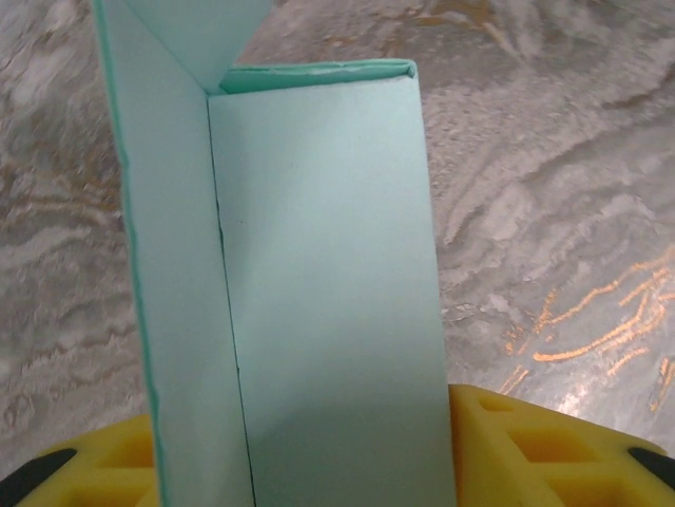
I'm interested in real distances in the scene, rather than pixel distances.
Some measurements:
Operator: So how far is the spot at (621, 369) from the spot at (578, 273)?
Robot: 0.043 metres
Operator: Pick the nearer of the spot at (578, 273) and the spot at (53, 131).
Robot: the spot at (578, 273)
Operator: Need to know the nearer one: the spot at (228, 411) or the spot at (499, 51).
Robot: the spot at (228, 411)
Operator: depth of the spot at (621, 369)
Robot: 0.168 metres
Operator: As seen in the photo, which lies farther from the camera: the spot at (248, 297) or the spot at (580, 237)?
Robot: the spot at (580, 237)
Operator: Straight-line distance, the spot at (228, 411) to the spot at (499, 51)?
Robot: 0.166 metres
